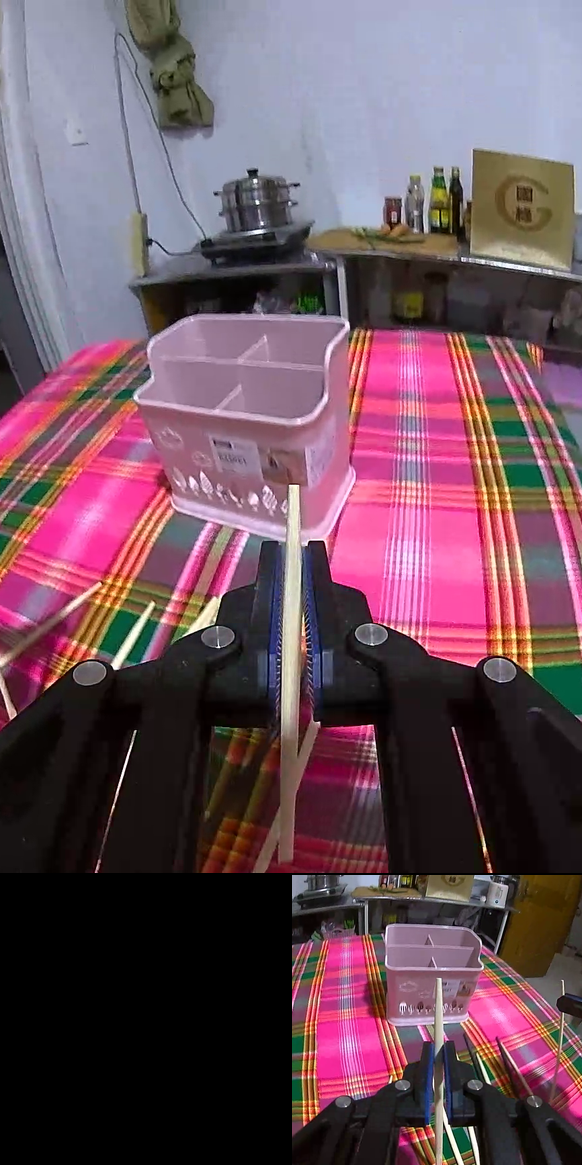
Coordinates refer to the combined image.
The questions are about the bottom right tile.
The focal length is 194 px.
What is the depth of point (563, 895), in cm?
138.5
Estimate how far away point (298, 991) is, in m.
0.337
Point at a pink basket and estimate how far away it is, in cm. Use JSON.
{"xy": [409, 973], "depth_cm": 26.0}
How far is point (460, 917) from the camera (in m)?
1.527
